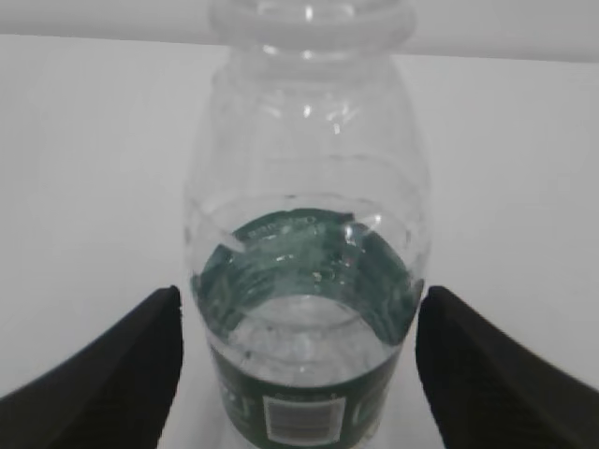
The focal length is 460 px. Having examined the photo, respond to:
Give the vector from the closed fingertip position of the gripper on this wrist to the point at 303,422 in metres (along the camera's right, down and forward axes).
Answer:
(0.002, 0.032, 0.004)

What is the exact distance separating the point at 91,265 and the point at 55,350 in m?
0.05

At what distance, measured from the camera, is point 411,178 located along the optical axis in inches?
11.37

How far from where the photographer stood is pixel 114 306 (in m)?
0.22

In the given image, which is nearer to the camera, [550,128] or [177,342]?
[177,342]

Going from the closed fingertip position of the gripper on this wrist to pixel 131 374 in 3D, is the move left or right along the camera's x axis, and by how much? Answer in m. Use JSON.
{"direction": "left", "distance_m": 0.031}

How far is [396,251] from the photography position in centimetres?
24.4

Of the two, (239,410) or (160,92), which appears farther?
(160,92)

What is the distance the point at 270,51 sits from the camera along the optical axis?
422mm

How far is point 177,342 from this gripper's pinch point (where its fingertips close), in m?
0.03

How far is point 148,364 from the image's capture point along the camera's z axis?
0.10 m

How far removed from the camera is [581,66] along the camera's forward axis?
1.298 ft

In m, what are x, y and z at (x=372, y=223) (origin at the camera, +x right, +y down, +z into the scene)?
(0.040, 0.008, 0.260)

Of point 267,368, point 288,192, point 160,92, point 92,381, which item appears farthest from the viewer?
point 160,92

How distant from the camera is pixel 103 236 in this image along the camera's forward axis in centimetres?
25.4

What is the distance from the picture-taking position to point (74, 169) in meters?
0.30

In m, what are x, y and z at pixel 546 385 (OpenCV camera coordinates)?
(0.039, 0.029, 0.075)

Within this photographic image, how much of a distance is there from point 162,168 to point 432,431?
0.21 meters

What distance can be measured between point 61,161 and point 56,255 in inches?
3.40

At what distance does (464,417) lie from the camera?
3.66 inches

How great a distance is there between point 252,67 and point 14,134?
0.19 meters

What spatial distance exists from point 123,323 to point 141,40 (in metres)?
0.42

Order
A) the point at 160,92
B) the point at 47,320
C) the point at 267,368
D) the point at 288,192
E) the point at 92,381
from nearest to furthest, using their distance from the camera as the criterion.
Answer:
1. the point at 92,381
2. the point at 267,368
3. the point at 47,320
4. the point at 288,192
5. the point at 160,92

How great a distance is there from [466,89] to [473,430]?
327mm

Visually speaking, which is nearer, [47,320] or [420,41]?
[47,320]

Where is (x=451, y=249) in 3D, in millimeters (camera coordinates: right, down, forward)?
(80, 22, 245)

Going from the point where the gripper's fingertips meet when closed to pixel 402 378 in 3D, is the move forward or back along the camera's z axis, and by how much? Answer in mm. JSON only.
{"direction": "forward", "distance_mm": 72}
